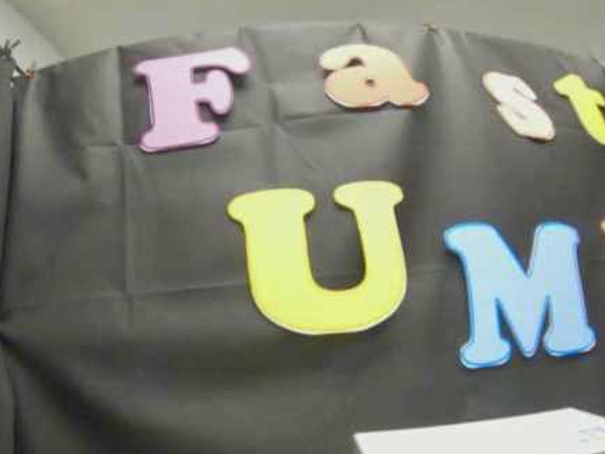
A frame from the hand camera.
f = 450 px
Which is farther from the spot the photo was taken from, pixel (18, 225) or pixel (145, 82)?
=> pixel (145, 82)
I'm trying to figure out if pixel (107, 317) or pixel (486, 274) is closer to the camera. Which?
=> pixel (107, 317)
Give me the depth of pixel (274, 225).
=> 89 cm
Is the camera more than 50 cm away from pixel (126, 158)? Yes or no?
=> yes
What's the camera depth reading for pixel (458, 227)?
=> 93 cm
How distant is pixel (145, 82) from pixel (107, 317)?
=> 75 cm
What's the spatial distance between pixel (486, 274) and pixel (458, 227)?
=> 12 cm
